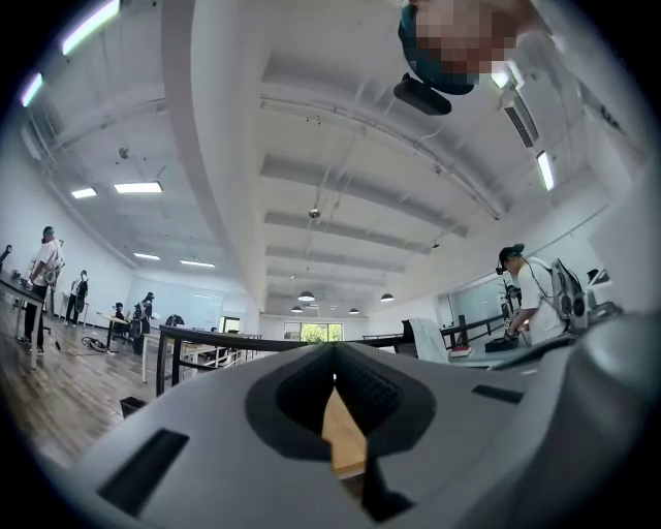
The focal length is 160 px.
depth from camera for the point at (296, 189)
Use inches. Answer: Roughly 113.2 in from the viewpoint.
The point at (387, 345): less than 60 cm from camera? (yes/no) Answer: no
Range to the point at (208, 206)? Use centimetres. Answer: It's about 121.5 cm away.
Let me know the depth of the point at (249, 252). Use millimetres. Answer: About 2898 mm.
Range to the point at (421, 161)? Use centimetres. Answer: 199.8 cm, roughly.
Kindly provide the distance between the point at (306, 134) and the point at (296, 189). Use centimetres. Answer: My estimate is 112.4 cm.
